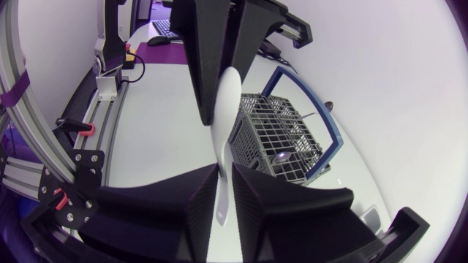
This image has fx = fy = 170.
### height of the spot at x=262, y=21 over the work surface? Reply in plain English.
Measured up from the work surface, the spot at x=262, y=21 is at 305 millimetres.

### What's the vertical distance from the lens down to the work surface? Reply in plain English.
The camera is 315 millimetres above the work surface.

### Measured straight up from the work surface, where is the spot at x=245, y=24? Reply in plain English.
The spot at x=245, y=24 is 300 millimetres above the work surface.

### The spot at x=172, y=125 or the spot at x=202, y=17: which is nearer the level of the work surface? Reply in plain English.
Of the spot at x=172, y=125 and the spot at x=202, y=17, the spot at x=172, y=125 is lower.

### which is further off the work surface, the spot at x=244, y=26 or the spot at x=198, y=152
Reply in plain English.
Of the spot at x=244, y=26 and the spot at x=198, y=152, the spot at x=244, y=26 is higher.

